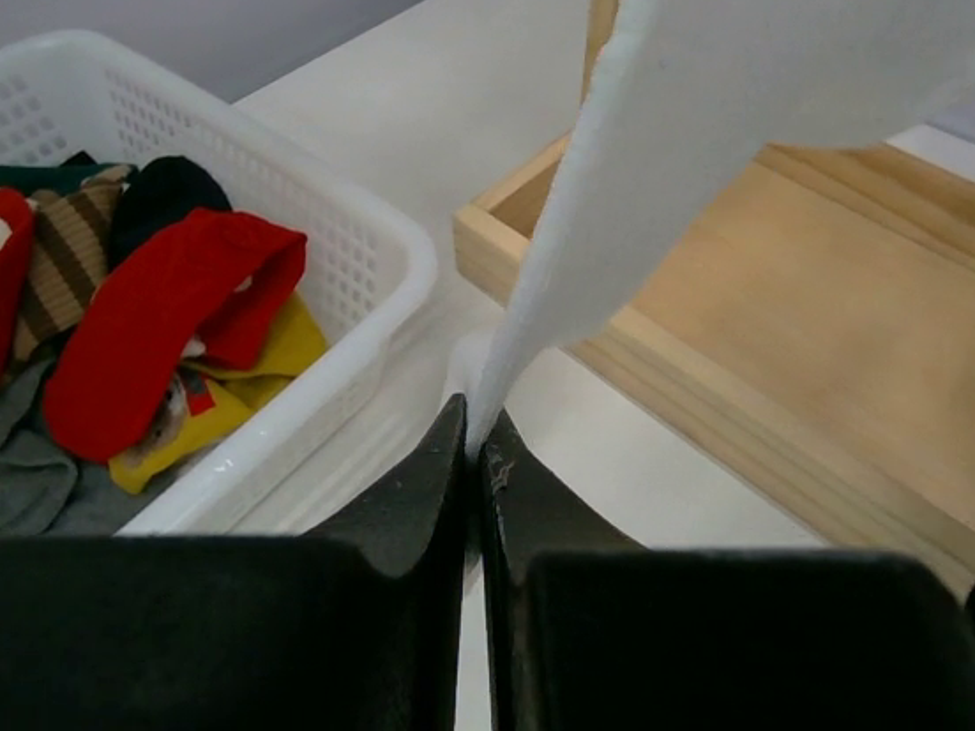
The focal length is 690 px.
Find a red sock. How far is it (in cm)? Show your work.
Position in the image: (170, 292)
Opposite edges: (45, 405), (301, 235)
Apparent span = sqrt((301 - 45)^2 + (405 - 235)^2) = 307 px
True span ≈ 15.3 cm
Distance = focal length * true span / apparent span = 690 * 15.3 / 307 = 34.4 cm
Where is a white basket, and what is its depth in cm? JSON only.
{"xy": [57, 96], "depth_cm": 45.0}
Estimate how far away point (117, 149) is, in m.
0.473
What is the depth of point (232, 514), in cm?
32.1
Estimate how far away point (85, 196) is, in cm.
39.7
